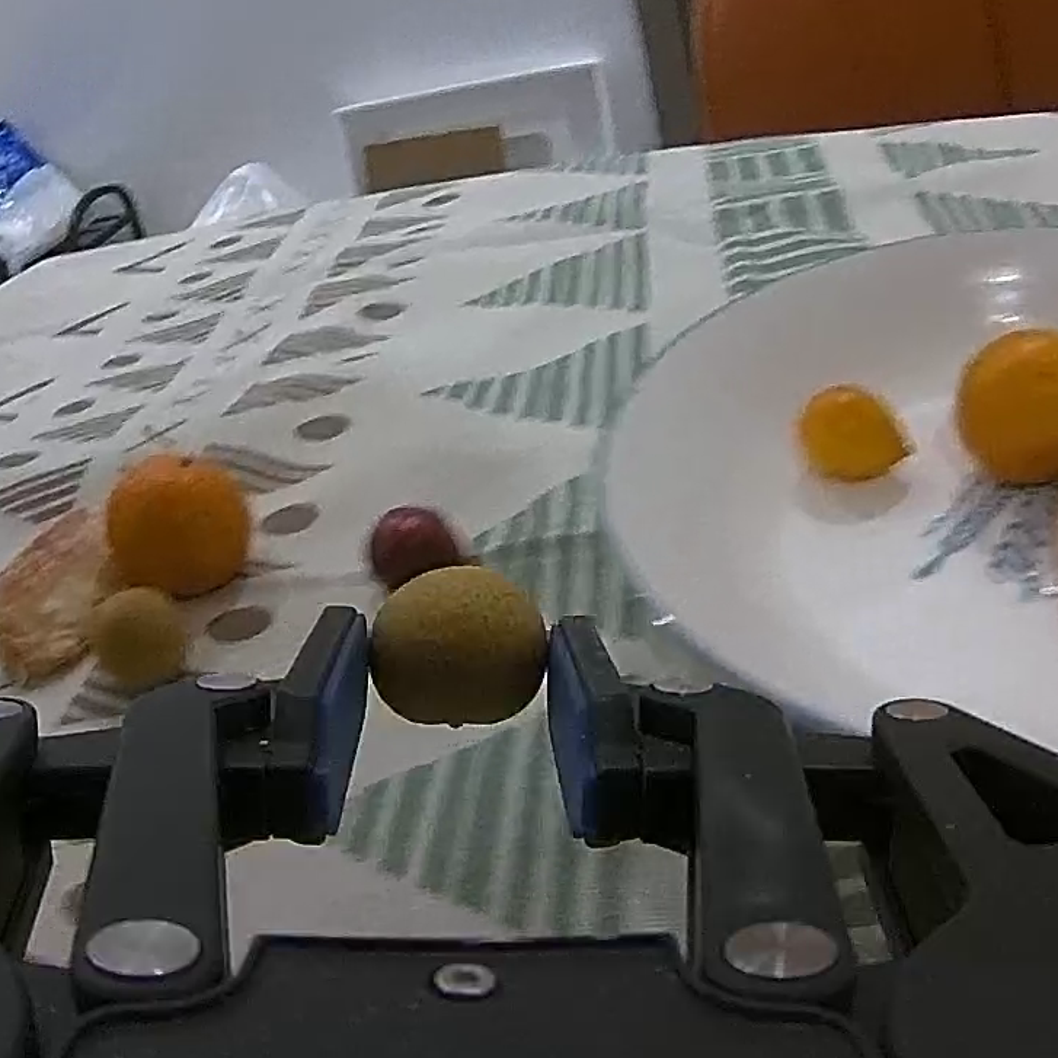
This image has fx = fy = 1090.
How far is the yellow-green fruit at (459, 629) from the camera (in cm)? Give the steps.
True size: about 2.0 cm
Edges: (459, 566), (459, 724)
Size in the image = 724 - 566 = 158 px
Depth = focal length * true size / size in the image = 1090 * 2.0 / 158 = 13.8 cm
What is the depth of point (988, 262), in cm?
28.7
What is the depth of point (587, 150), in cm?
173.8
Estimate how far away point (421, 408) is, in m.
0.353
